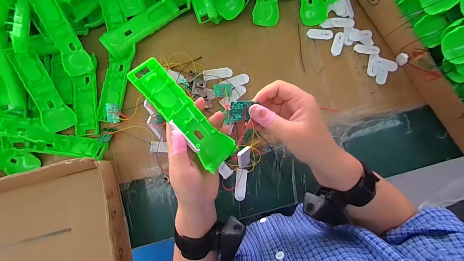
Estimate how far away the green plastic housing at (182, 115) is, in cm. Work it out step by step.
Opposite edges: (135, 67), (224, 160)
Physical span ≈ 16.9 cm
Span in the image = sqrt((224 - 135)^2 + (160 - 67)^2) = 129 px
Focal length ≈ 230 px
Depth = focal length * physical span / span in the image = 230 * 16.9 / 129 = 30.1 cm
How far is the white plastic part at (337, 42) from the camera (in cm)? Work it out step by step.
Opposite edges: (341, 32), (334, 56)
Physical span ≈ 5.1 cm
Span in the image = sqrt((341 - 334)^2 + (56 - 32)^2) = 25 px
Depth = focal length * physical span / span in the image = 230 * 5.1 / 25 = 46.9 cm
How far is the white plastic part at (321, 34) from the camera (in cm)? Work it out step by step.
Opposite edges: (306, 33), (333, 35)
Physical span ≈ 5.5 cm
Span in the image = sqrt((333 - 306)^2 + (35 - 33)^2) = 27 px
Depth = focal length * physical span / span in the image = 230 * 5.5 / 27 = 46.9 cm
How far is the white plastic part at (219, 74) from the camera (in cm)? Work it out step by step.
Opposite edges: (203, 76), (232, 71)
Physical span ≈ 6.0 cm
Span in the image = sqrt((232 - 203)^2 + (76 - 71)^2) = 29 px
Depth = focal length * physical span / span in the image = 230 * 6.0 / 29 = 47.6 cm
